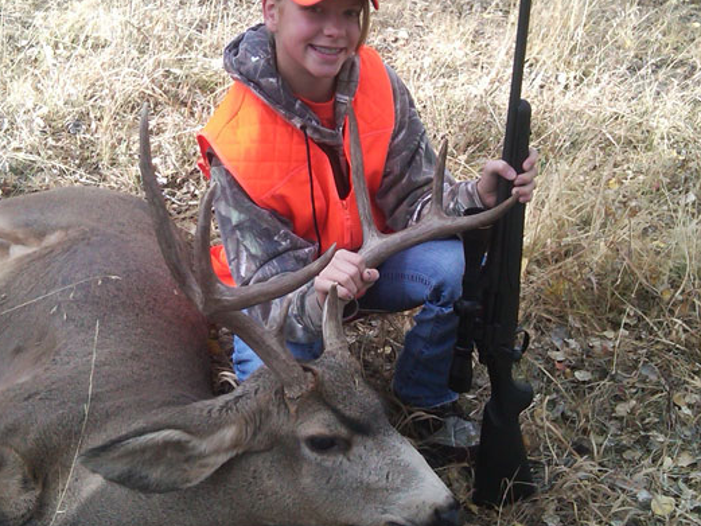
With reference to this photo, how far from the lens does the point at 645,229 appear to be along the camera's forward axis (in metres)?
5.17

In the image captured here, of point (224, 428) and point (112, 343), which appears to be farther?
point (112, 343)

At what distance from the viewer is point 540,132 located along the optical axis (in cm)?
585

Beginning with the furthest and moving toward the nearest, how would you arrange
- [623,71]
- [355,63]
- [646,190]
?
[623,71], [646,190], [355,63]

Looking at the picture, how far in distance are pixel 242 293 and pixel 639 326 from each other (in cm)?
237

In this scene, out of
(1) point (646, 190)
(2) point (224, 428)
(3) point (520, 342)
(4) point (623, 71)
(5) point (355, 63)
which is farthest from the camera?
(4) point (623, 71)

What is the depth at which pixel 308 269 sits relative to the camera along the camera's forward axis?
9.51ft

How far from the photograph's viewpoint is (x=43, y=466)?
10.5 ft

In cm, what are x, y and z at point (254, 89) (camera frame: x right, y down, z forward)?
(-35, -64, 351)

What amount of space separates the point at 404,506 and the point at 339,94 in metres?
1.55

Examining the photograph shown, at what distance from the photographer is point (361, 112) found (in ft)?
12.2

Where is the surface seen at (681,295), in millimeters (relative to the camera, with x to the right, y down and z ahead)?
(1594, 155, 4656)

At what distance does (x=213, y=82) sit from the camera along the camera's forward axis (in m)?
5.93

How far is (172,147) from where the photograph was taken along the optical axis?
218 inches

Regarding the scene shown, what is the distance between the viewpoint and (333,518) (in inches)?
122

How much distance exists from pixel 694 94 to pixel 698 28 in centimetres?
140

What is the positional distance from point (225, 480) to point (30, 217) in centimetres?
209

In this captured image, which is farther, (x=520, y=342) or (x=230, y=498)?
(x=520, y=342)

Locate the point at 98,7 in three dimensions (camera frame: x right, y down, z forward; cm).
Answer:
(-164, -167, 622)

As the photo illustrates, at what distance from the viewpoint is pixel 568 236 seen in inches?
196

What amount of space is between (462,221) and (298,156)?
2.19 ft

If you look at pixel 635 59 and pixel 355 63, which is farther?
pixel 635 59

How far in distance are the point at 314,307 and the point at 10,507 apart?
1195mm
